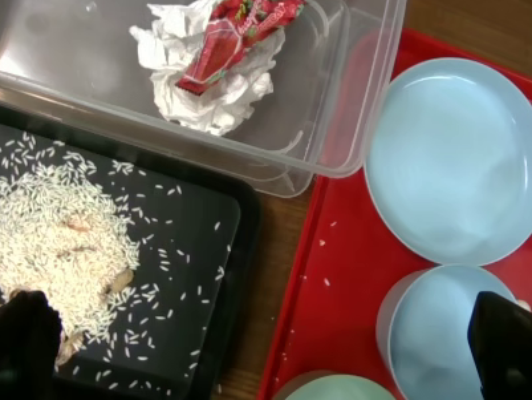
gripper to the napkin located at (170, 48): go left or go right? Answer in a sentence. In the photo, the napkin located at (170, 48) is found to the left of the gripper.
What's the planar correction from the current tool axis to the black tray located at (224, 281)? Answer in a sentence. It's 32mm to the left and 161mm down in the gripper's frame.
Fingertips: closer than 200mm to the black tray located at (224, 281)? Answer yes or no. no
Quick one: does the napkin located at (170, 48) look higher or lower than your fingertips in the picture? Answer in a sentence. In the picture, the napkin located at (170, 48) appears higher than the fingertips.
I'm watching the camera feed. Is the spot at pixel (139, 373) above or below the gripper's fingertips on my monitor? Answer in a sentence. In the picture, the spot at pixel (139, 373) is below the gripper's fingertips.
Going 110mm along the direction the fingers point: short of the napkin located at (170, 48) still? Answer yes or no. yes
